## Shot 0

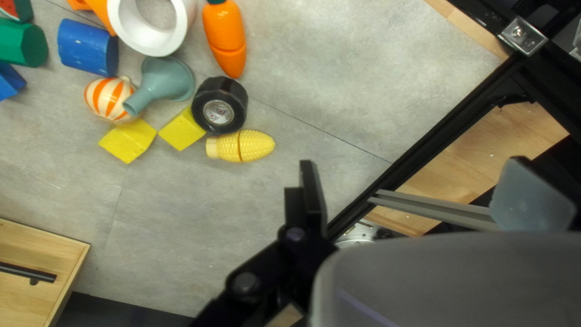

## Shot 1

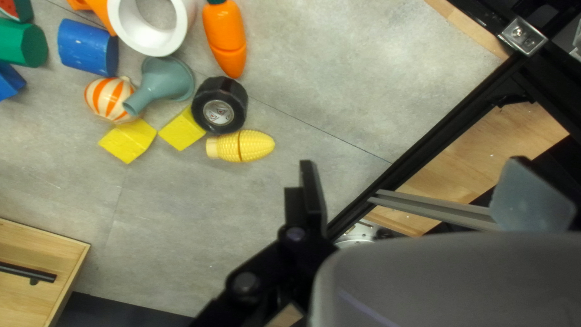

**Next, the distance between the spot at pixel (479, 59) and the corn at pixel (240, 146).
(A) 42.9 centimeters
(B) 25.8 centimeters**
(B) 25.8 centimeters

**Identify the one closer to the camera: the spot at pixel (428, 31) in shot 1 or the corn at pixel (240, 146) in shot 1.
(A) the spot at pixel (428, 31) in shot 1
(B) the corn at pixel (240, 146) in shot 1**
(A) the spot at pixel (428, 31) in shot 1

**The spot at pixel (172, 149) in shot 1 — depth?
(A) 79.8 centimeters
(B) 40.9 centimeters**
(B) 40.9 centimeters

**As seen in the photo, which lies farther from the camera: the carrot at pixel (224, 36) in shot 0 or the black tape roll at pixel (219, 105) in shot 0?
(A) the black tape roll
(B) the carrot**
(A) the black tape roll

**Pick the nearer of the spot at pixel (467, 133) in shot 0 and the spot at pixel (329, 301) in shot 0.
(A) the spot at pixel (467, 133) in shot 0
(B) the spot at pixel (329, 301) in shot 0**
(B) the spot at pixel (329, 301) in shot 0

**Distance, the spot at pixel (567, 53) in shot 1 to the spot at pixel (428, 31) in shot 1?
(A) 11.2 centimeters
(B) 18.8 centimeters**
(A) 11.2 centimeters

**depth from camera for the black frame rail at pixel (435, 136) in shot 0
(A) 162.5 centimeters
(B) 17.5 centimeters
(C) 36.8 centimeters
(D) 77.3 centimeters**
(C) 36.8 centimeters

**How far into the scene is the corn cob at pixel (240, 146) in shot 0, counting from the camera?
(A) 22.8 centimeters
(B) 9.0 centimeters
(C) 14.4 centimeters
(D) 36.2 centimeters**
(D) 36.2 centimeters

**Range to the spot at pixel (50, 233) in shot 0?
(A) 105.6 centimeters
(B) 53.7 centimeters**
(B) 53.7 centimeters

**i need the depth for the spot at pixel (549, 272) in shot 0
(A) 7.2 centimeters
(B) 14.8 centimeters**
(A) 7.2 centimeters

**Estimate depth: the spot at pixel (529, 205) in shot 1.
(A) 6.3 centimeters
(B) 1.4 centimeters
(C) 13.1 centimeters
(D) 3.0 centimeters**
(C) 13.1 centimeters

